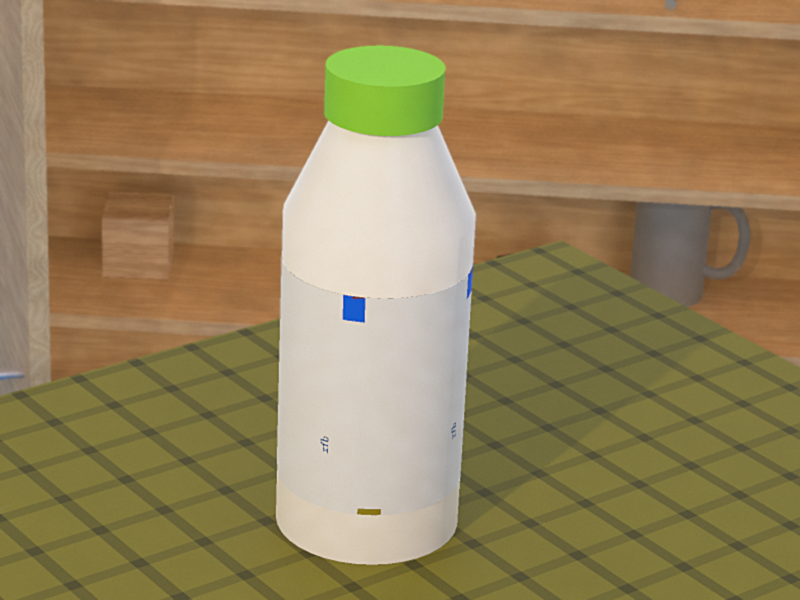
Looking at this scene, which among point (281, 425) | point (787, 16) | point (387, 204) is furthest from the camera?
point (787, 16)

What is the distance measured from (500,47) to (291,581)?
152.8cm

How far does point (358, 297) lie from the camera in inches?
24.19

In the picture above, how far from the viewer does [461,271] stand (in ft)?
2.049

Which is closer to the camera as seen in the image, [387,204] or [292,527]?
[387,204]

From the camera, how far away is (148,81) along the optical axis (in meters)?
2.163

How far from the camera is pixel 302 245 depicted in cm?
61.8

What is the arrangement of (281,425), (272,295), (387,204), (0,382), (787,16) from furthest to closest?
(272,295) > (787,16) > (0,382) > (281,425) > (387,204)

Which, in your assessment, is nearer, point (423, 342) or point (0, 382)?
point (423, 342)

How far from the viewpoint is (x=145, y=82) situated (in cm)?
216.3

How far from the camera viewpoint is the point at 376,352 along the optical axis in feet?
2.035

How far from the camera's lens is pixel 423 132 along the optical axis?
0.613 metres

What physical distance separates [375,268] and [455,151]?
1.458m

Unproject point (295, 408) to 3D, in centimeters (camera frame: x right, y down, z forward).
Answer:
(-2.7, 2.8, 63.8)

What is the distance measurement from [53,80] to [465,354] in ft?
5.162

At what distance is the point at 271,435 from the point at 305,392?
7.9 centimetres

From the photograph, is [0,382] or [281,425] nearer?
[281,425]

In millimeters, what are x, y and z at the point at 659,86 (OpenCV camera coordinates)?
(226, -186, 2140)

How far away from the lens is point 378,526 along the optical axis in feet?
2.107

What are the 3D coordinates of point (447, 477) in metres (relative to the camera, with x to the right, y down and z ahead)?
(0.013, 0.047, 0.649)

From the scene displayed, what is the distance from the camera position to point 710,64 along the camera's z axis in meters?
2.129

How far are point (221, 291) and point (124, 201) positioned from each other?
121 mm
